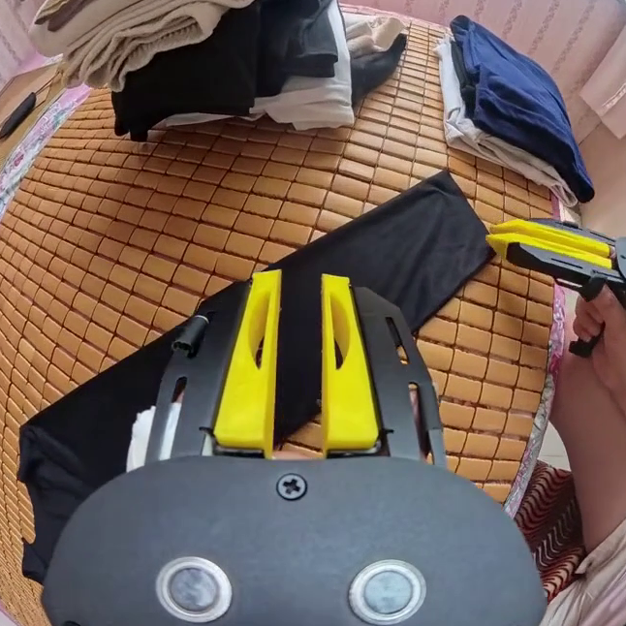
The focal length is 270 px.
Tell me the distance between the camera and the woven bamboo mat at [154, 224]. About 305 millimeters.
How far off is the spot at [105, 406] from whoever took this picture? About 250 millimeters.
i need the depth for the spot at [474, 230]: About 285 millimeters.
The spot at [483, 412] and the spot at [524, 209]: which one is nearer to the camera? The spot at [483, 412].
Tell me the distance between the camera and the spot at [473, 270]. About 275 millimeters.
